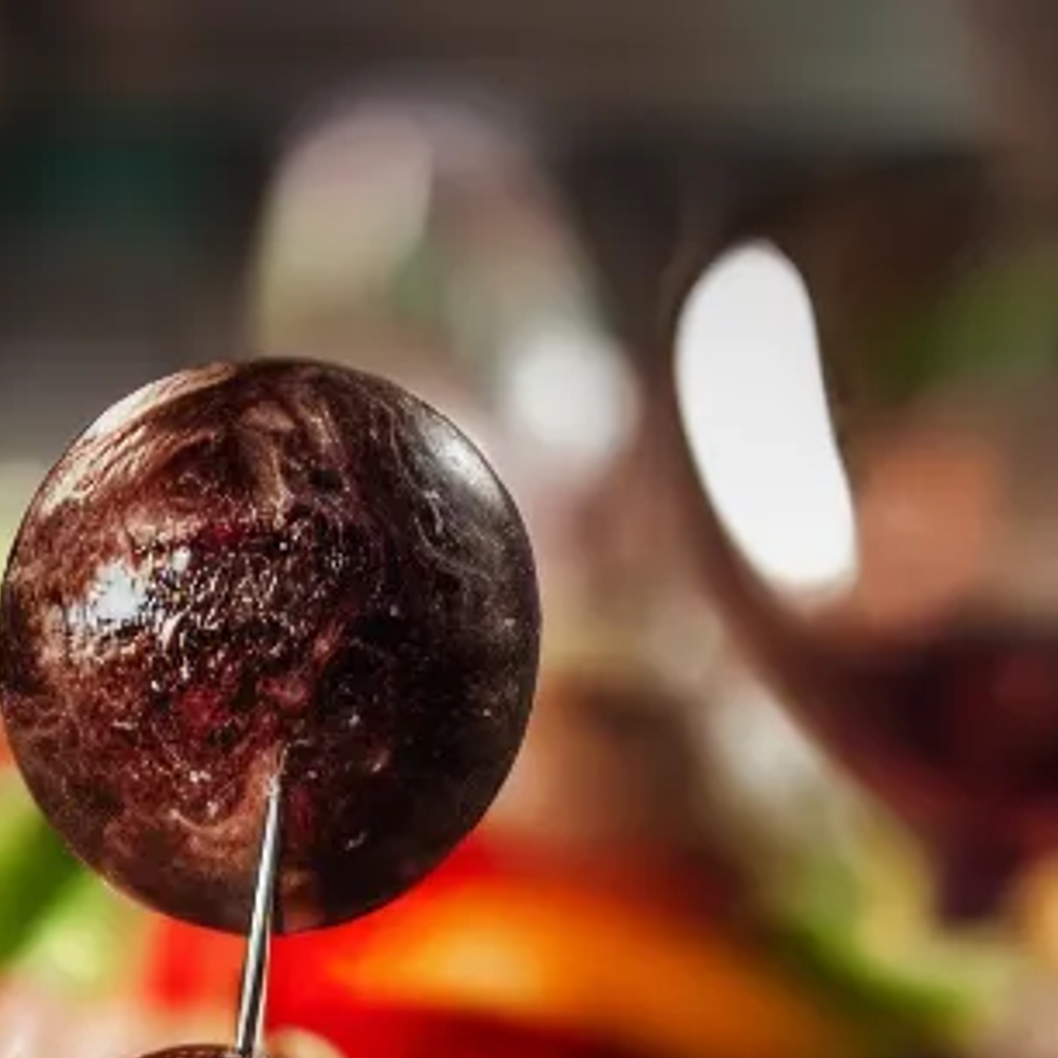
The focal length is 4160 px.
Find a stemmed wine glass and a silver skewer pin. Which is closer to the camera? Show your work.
Stemmed wine glass: at (1045, 506), depth ≈ 46.8 cm
Silver skewer pin: at (261, 928), depth ≈ 25.0 cm
Compare the depths: 25.0 < 46.8
Answer: silver skewer pin
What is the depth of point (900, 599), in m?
0.442
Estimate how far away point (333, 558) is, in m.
0.242
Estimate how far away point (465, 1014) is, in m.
0.335
